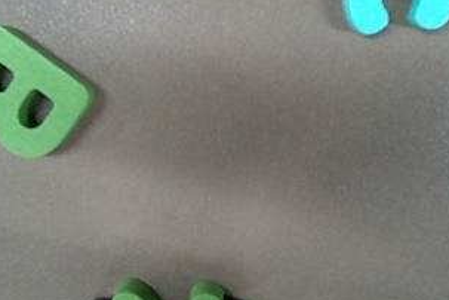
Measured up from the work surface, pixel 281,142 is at 0.0 cm.
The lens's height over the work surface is 14.6 cm.
